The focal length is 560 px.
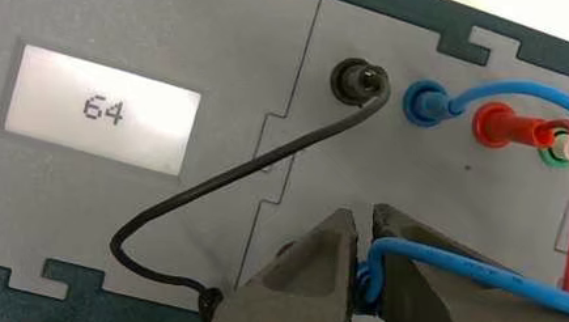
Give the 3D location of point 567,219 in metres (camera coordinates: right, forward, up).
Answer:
(0.091, 0.173, -0.019)

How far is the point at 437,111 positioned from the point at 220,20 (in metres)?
0.069

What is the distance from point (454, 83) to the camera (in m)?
0.165

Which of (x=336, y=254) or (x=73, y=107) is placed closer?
(x=336, y=254)

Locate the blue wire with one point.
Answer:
[466,272]

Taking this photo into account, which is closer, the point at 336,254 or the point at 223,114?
the point at 336,254

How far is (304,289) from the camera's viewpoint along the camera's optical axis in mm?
91

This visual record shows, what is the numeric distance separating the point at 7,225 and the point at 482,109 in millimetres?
142

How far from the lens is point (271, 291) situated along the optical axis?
90 mm

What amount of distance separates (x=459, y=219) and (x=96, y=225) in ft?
0.356

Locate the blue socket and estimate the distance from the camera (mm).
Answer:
(423, 102), 161 mm

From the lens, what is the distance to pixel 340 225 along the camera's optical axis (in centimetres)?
12.3

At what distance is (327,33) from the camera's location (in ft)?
0.529

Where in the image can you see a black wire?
(213, 189)

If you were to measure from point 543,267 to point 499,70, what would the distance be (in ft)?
0.216

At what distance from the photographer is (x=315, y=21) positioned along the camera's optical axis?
0.161 meters

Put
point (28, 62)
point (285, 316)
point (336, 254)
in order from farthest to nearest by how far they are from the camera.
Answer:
point (28, 62) → point (336, 254) → point (285, 316)

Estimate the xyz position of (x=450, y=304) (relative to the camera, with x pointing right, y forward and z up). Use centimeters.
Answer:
(2.5, 8.4, -2.2)

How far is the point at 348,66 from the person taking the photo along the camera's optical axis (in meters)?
0.160

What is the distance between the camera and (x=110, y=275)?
16.8 centimetres
